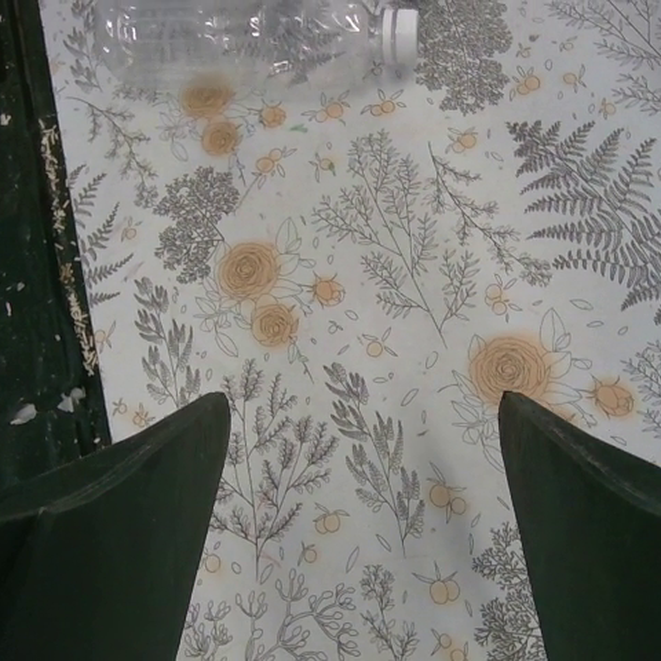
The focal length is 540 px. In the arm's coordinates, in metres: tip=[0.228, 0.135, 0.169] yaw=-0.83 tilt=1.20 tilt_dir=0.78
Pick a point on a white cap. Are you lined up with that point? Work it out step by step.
White cap: at (400, 21)
Where the gripper would land, going straight down: (402, 462)
Gap right in the image ≈ 0.008 m
Gap up in the image ≈ 0.255 m
Image right, in the arm's axes = (cos(yaw), sin(yaw)) = (cos(-0.83), sin(-0.83)) = (0.675, -0.738)
Image up, in the arm's axes = (-sin(yaw), cos(yaw)) = (0.738, 0.675)
Move = gap right × image right + gap up × image up = 0.008 × (0.675, -0.738) + 0.255 × (0.738, 0.675) = (0.194, 0.166) m
New position = tip + move = (0.228, 0.135) + (0.194, 0.166) = (0.422, 0.301) m
Distance to move = √(0.194² + 0.166²) = 0.255 m
Lined up (within 0.02 m)? 0.255 ≥ 0.02, so no
